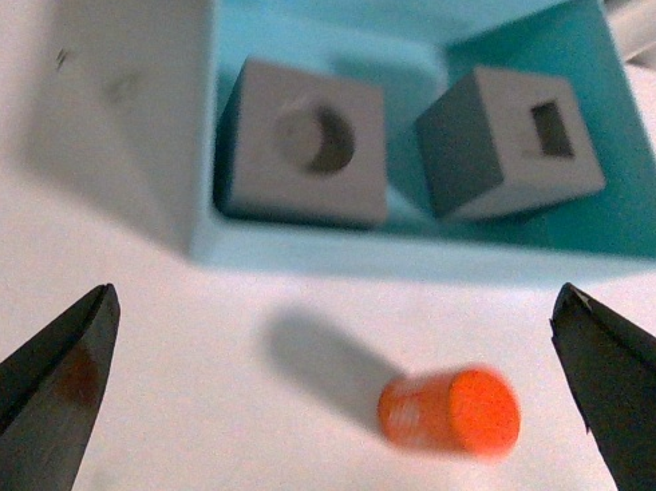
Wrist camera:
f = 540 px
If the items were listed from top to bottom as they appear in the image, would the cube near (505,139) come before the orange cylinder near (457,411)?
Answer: yes
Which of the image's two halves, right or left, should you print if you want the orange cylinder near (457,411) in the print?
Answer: right
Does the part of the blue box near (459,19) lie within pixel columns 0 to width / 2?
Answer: no
